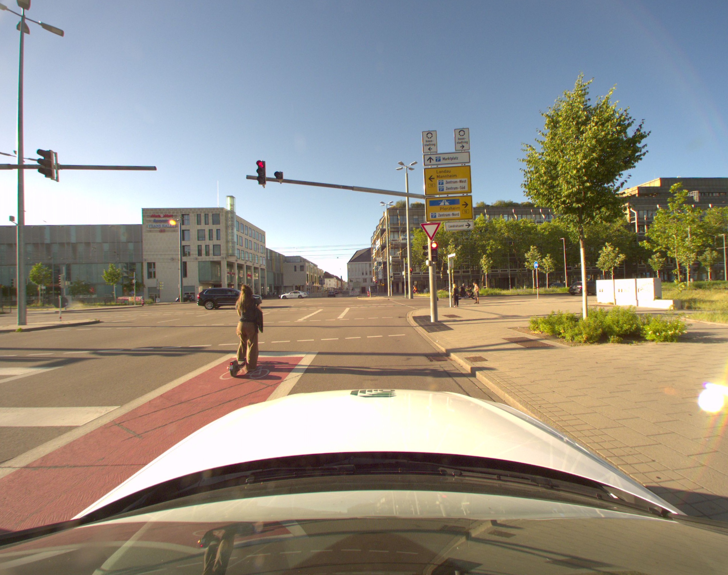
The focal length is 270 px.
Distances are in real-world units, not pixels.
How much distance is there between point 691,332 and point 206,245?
234 feet

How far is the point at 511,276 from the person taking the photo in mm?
68385

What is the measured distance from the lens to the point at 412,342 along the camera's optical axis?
745 centimetres

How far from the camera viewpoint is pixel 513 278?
231ft

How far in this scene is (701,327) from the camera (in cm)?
703

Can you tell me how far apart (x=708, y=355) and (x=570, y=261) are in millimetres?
67533

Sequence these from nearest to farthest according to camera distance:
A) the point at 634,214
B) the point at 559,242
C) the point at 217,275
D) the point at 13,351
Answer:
the point at 13,351, the point at 559,242, the point at 217,275, the point at 634,214

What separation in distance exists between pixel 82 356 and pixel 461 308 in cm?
1598

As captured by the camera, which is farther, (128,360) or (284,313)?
(284,313)

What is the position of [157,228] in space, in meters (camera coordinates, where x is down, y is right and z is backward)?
(-12.45, -47.07, -60.45)

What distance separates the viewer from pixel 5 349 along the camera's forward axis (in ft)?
23.8

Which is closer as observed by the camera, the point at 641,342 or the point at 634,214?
the point at 641,342

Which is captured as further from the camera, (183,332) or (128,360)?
(183,332)

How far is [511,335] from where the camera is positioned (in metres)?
7.45

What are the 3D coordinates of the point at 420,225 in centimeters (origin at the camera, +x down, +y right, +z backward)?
(-248, 215, -1132)

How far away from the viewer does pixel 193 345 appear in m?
7.53

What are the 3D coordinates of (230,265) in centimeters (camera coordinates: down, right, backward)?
(-522, -3619, -7127)

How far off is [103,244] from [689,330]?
85.3 m

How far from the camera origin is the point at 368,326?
10.3 m

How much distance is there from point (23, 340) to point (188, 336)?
5043 millimetres

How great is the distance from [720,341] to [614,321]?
1621mm

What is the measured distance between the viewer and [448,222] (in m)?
11.1

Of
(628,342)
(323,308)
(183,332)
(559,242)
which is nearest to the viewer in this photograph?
(628,342)
